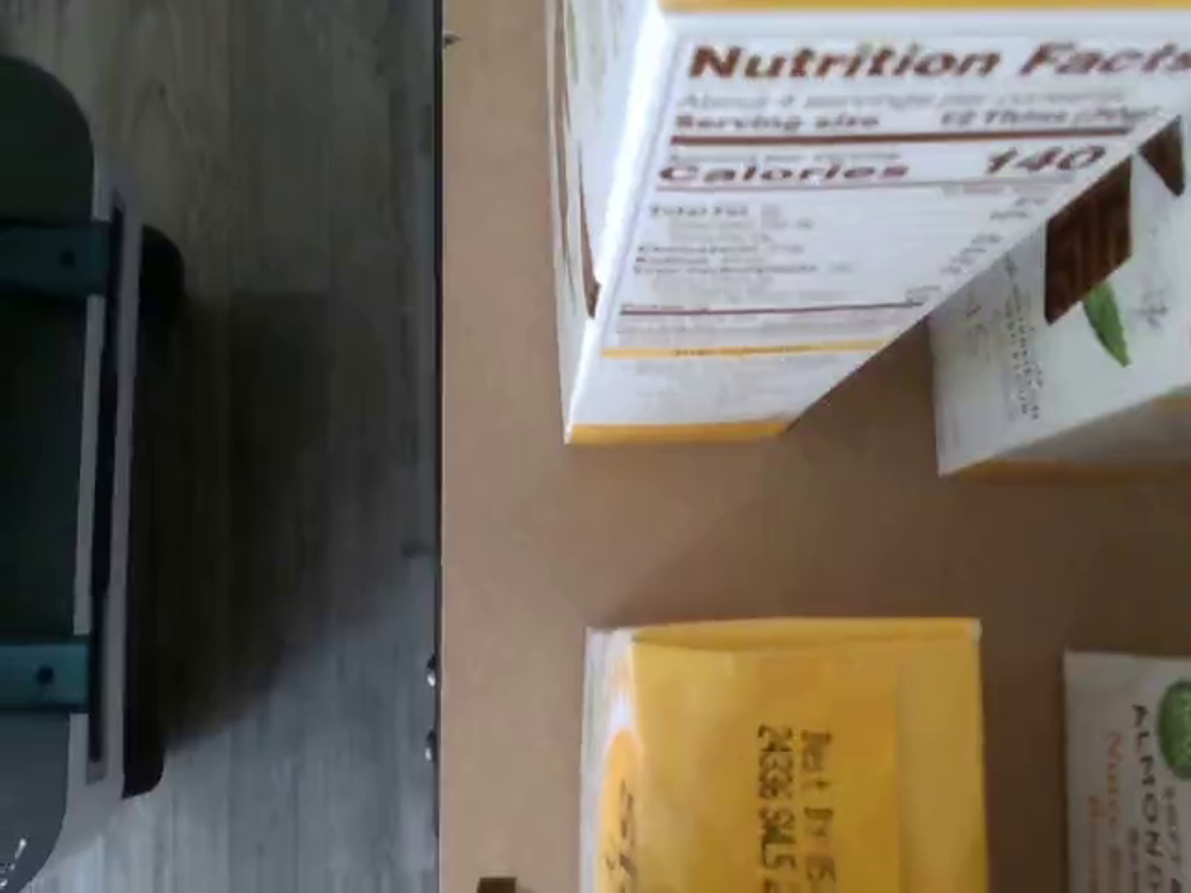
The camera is 27.0 centimeters above the table.
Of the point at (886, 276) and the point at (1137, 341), the point at (1137, 341) is lower.
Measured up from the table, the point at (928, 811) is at 13.3 centimeters.
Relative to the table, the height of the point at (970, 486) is 0.0 centimeters.
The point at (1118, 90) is 18.0 centimeters above the table.
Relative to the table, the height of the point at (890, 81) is 18.3 centimeters.
